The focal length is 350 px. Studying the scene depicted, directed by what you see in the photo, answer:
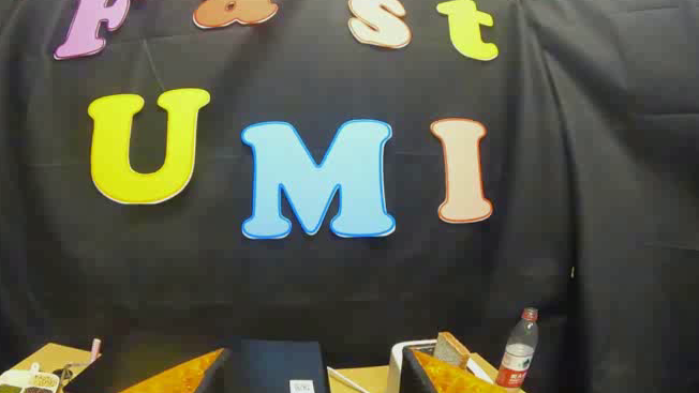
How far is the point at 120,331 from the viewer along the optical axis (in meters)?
0.64

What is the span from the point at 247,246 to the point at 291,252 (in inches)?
3.93

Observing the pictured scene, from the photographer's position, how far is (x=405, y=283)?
31.99 inches

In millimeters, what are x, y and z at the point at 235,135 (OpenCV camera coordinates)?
(-260, -164, 753)

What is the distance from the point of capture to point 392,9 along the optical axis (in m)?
0.88

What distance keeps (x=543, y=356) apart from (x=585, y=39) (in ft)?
3.59

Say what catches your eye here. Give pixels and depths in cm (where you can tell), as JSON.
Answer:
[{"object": "plastic bottle", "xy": [516, 350], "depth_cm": 54.9}, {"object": "white toaster", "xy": [399, 384]}]

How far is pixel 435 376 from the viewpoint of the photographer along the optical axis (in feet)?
0.37

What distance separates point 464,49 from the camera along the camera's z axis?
90.0cm

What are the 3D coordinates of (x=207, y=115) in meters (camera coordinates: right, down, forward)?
(-0.329, -0.223, 0.742)

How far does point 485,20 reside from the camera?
3.034 ft

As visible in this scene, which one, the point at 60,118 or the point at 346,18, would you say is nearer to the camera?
the point at 60,118

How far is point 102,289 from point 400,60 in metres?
1.02

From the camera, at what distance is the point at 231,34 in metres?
0.77

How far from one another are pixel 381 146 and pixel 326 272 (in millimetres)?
366

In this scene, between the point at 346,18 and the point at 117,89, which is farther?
the point at 346,18

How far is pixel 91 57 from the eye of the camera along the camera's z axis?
671mm
